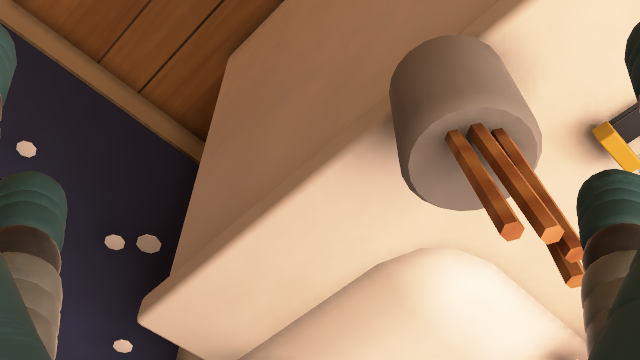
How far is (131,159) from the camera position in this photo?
4.045 ft

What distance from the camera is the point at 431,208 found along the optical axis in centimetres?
72.4

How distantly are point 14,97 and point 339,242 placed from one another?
706 mm

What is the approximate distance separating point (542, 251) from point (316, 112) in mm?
352

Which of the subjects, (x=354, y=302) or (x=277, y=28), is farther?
(x=277, y=28)

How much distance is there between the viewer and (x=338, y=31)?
0.994 metres

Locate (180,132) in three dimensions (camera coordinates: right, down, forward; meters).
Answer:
(-0.371, -0.126, 1.618)

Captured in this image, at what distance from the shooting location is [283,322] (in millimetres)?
849

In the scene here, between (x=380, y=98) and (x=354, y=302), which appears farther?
(x=354, y=302)

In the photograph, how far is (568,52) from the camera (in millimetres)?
603

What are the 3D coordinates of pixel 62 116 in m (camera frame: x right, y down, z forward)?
(-0.491, -0.121, 1.160)

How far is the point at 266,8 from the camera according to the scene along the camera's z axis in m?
1.444

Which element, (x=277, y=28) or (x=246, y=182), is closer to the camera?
(x=246, y=182)

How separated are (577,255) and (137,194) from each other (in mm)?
943

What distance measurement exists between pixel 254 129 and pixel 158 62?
624mm

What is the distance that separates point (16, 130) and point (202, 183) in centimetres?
33.4

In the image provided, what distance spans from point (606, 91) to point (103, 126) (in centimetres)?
94.8

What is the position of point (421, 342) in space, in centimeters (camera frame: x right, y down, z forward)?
(13.1, 20.9, 78.3)

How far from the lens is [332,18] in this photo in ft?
3.476

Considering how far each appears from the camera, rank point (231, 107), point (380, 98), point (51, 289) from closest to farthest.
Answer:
point (51, 289) → point (380, 98) → point (231, 107)

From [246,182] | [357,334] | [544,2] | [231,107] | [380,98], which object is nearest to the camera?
[544,2]

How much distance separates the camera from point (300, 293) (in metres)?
0.813

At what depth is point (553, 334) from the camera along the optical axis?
2.756ft
